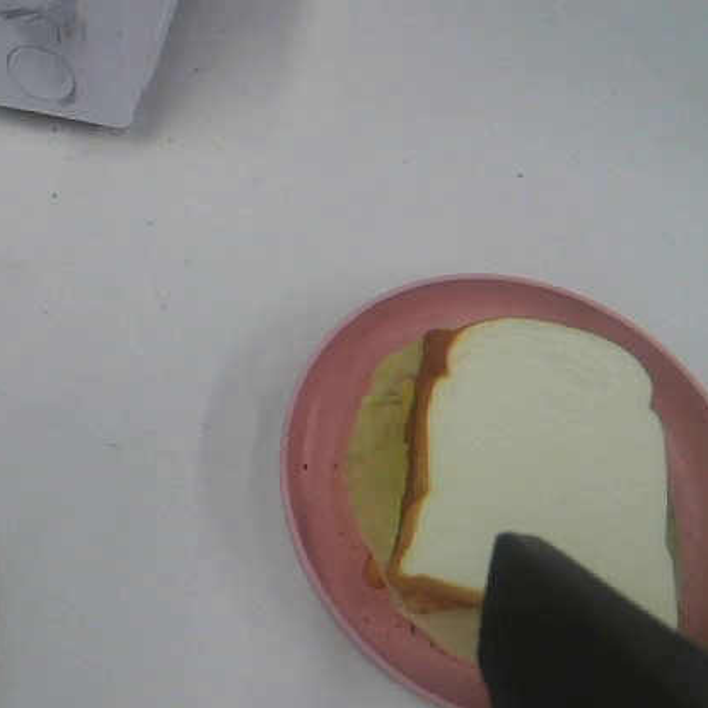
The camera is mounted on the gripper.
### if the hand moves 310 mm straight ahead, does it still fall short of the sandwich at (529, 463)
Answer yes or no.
No.

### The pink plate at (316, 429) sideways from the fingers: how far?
Right by 42 mm.

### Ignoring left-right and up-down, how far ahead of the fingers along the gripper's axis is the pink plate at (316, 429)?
Around 264 mm.

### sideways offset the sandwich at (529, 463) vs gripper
Right by 124 mm.

